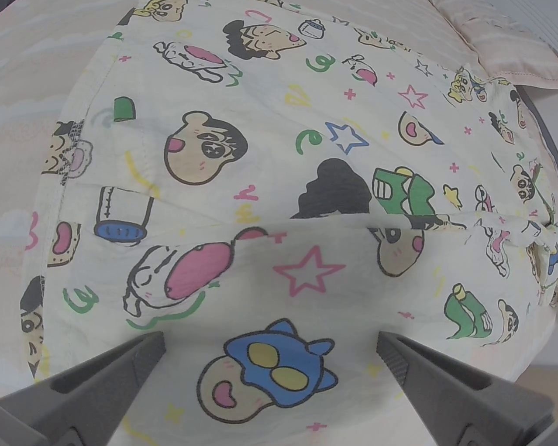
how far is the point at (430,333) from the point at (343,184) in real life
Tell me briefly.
My estimate is 94 mm.
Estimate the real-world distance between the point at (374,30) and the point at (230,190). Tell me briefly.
~289 mm
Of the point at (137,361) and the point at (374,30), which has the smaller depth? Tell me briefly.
The point at (137,361).
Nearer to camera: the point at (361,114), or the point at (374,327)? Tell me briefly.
the point at (374,327)
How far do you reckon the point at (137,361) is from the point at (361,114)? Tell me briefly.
The distance is about 190 mm.
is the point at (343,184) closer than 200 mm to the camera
Yes
